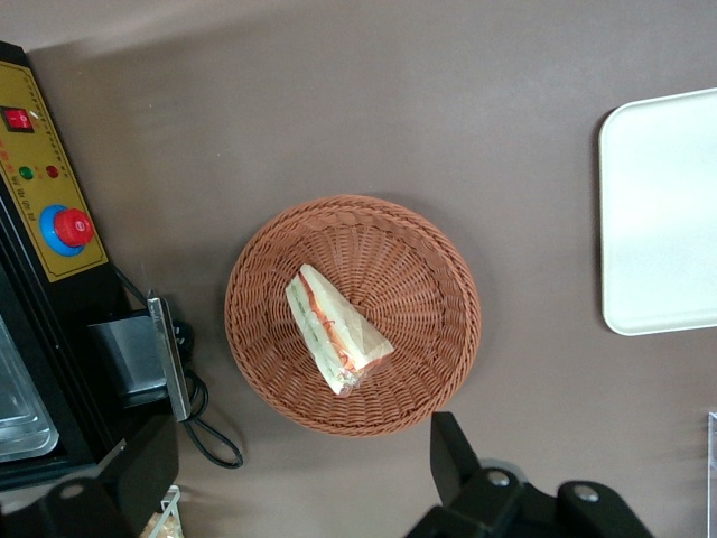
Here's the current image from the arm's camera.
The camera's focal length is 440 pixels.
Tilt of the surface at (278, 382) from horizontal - 61 degrees
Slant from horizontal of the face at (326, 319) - 42 degrees
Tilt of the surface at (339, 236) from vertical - 86 degrees
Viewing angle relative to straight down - 15 degrees
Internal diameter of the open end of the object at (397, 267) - 0.27 m
